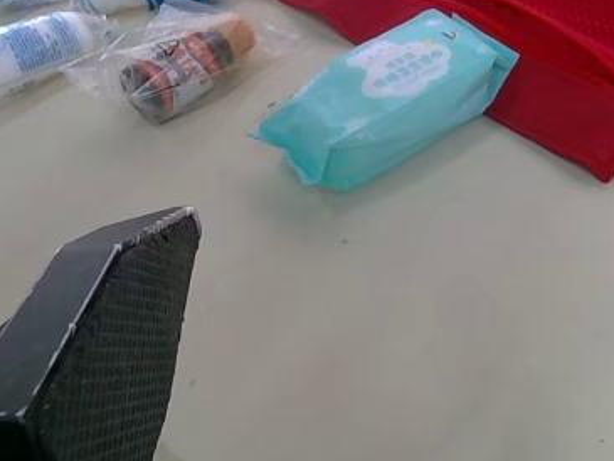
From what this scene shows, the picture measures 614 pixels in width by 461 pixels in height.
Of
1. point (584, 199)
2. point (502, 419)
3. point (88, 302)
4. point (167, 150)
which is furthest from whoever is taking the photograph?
point (167, 150)

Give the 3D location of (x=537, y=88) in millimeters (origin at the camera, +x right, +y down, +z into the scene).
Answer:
(91, -56, 252)

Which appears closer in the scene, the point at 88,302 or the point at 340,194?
the point at 88,302

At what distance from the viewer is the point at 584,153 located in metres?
0.23

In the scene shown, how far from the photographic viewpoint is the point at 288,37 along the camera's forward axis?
0.32 metres

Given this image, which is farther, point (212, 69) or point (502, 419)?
point (212, 69)

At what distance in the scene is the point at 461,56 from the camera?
0.24m

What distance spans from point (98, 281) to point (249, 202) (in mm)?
174

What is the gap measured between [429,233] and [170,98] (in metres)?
0.13

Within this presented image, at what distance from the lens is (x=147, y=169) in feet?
0.88

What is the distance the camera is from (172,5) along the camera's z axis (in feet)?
1.12

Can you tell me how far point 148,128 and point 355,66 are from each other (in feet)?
0.32

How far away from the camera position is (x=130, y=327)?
76 mm

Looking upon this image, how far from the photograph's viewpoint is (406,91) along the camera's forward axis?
0.24m

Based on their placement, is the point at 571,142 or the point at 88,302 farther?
the point at 571,142

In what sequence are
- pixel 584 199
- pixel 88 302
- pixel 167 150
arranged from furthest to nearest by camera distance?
pixel 167 150
pixel 584 199
pixel 88 302

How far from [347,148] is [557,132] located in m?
0.08

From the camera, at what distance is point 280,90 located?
290mm

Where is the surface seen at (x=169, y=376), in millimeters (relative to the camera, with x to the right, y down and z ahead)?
(-18, 19, 89)

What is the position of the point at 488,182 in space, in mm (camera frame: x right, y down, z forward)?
(65, -17, 231)

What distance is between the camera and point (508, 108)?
0.25 meters

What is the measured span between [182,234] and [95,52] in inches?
10.58

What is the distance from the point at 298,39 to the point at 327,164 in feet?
0.37
